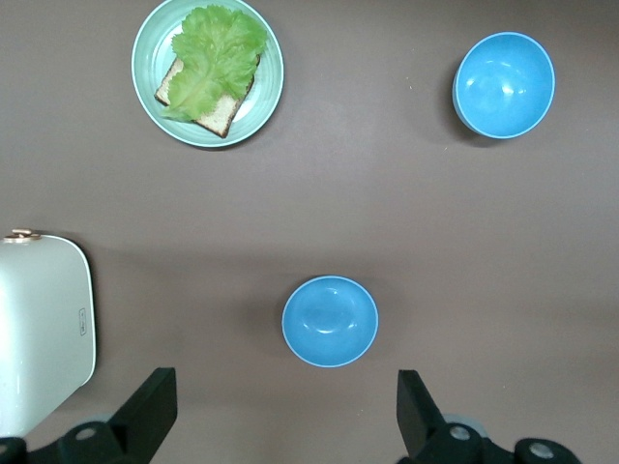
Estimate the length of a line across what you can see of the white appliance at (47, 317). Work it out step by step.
Physical size ≈ 23.1 cm
Edge pixels: (47, 235), (47, 415)
Size in pixels = 415 − 235 = 180 px
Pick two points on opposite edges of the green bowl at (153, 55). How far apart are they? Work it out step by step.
Physical size ≈ 19.8 cm
Edge pixels: (132, 73), (282, 73)
Size in pixels = 282 − 132 = 150 px
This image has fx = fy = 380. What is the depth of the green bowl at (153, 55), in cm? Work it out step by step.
Depth = focal length × physical size / size in pixels = 380 × 19.8 / 150 = 50.2 cm
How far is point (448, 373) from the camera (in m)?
0.596
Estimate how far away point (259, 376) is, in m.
0.584
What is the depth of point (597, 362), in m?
0.605
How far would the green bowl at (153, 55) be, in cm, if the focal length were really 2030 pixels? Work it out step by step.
Depth = focal length × physical size / size in pixels = 2030 × 19.8 / 150 = 268.0 cm
